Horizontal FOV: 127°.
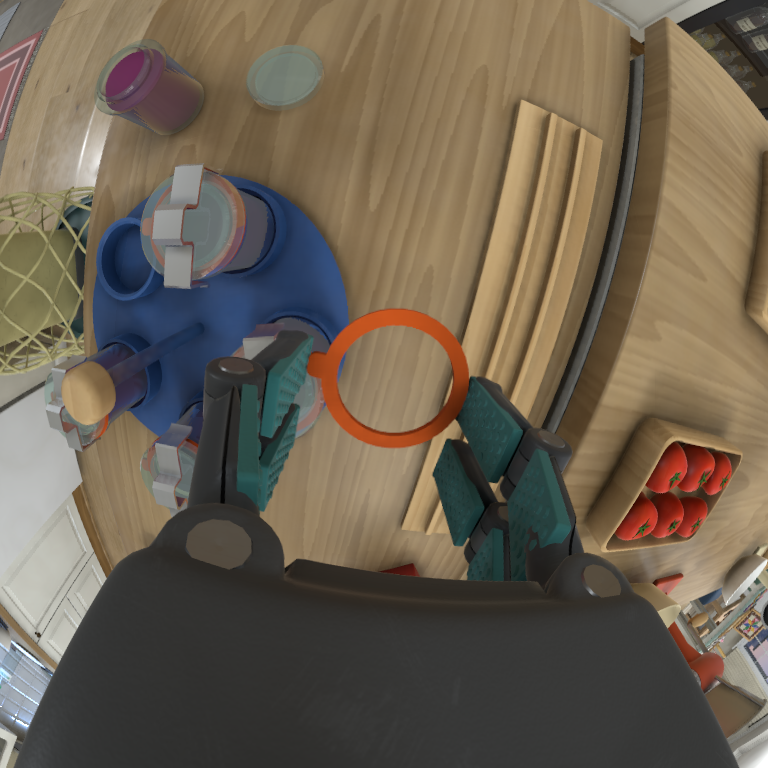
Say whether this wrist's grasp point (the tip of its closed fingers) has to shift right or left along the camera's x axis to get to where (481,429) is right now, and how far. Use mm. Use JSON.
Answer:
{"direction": "right", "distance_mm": 36}

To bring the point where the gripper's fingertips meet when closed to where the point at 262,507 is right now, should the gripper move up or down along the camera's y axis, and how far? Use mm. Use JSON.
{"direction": "down", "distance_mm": 23}

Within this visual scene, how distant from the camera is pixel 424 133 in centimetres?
20.5

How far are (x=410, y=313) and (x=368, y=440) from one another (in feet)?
0.18

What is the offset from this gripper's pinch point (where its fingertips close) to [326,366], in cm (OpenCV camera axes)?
(-2.0, -2.4, 0.3)

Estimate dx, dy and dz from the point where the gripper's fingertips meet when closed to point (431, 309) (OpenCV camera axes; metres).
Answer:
(0.038, -0.073, 0.127)

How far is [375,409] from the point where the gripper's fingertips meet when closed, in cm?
15.5

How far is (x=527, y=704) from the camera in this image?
0.070ft

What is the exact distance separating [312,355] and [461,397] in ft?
0.20

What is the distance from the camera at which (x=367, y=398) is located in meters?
0.28

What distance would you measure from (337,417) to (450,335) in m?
0.06

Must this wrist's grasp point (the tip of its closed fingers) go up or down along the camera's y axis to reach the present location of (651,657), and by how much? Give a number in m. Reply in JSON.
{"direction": "down", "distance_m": 0.019}

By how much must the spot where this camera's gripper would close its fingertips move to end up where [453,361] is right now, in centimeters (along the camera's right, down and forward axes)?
(2.9, -2.6, 0.3)

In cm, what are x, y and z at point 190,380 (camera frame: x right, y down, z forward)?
(-16.2, -0.3, 25.8)

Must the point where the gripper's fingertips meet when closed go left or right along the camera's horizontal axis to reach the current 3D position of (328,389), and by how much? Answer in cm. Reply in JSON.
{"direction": "left", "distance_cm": 2.0}

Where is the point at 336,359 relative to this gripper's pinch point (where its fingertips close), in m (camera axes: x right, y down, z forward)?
(-0.016, -0.026, 0.002)

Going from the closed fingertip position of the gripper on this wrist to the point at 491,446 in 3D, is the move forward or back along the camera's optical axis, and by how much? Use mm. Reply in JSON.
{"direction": "back", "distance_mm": 23}

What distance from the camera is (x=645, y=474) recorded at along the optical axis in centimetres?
22.2

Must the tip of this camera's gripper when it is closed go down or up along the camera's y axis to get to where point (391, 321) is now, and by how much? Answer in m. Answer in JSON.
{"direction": "up", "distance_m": 0.040}

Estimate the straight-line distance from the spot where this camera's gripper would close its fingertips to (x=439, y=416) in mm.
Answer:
27
